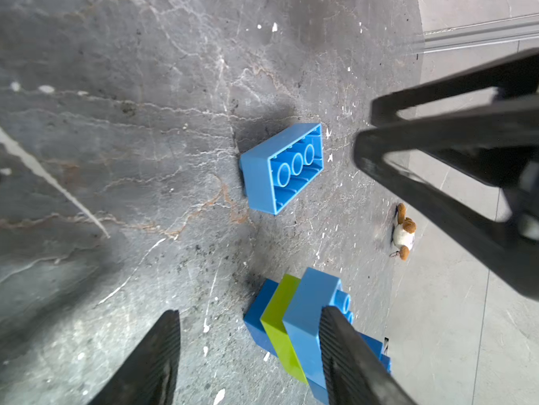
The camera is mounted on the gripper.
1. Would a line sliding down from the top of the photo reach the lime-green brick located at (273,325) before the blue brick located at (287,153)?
no
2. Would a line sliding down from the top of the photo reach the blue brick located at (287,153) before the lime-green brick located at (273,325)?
yes
